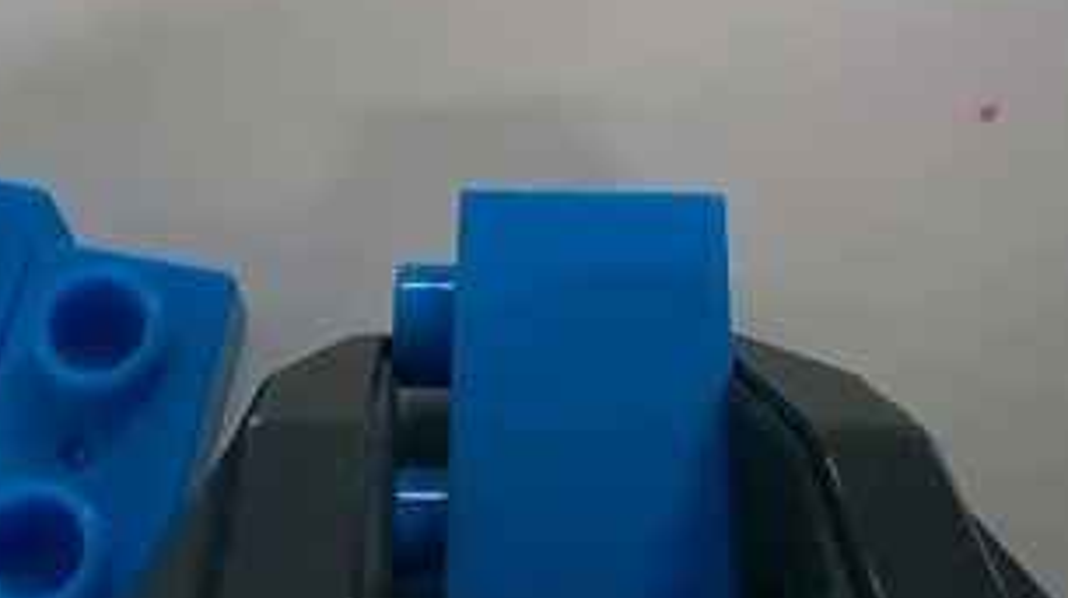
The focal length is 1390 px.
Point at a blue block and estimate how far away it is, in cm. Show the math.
Position in the image: (590, 421)
Edge pixels: (446, 424), (726, 424)
Apparent span = 726 - 446 = 280 px
Physical span ≈ 1.8 cm
Distance from the camera = focal length × physical span / apparent span = 1390 × 1.8 / 280 = 8.9 cm
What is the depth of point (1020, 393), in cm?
10.7
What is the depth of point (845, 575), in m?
0.069
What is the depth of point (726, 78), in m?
0.123
